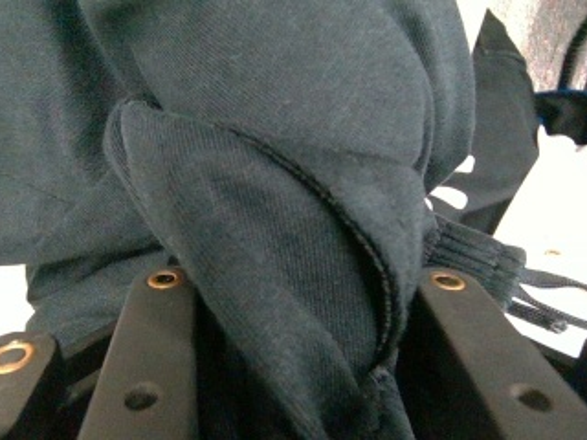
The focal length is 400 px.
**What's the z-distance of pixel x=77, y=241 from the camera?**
~0.101 m.

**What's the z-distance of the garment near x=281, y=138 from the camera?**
~0.072 m.

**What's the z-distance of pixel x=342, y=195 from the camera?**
~0.068 m.

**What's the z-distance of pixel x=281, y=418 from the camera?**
~0.065 m.

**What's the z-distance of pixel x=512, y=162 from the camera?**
~0.318 m.

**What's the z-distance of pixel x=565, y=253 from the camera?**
~0.307 m.

